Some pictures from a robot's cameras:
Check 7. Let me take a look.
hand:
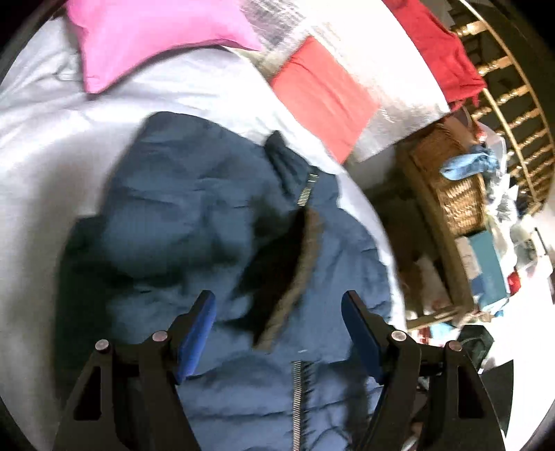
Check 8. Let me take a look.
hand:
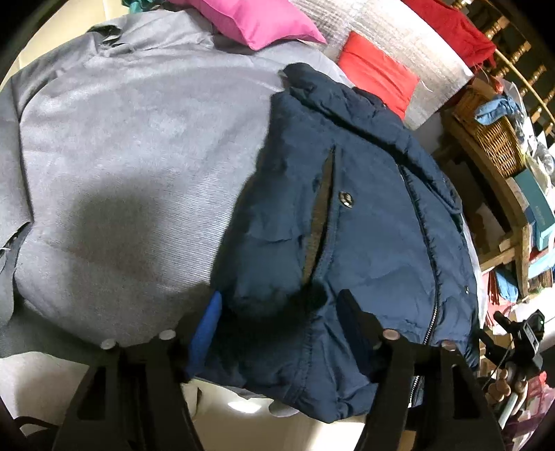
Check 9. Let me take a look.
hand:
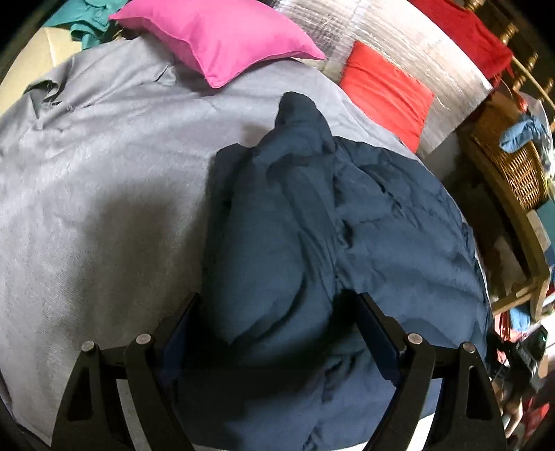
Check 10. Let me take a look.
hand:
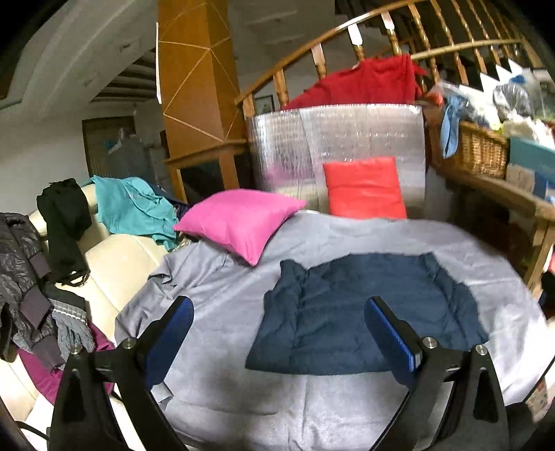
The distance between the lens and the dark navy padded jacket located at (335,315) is 36.6 centimeters.
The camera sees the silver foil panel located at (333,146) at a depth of 105.6 centimeters.
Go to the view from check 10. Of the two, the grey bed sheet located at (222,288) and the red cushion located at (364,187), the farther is the red cushion.
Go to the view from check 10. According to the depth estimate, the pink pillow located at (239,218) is 70.5 centimeters from the camera.
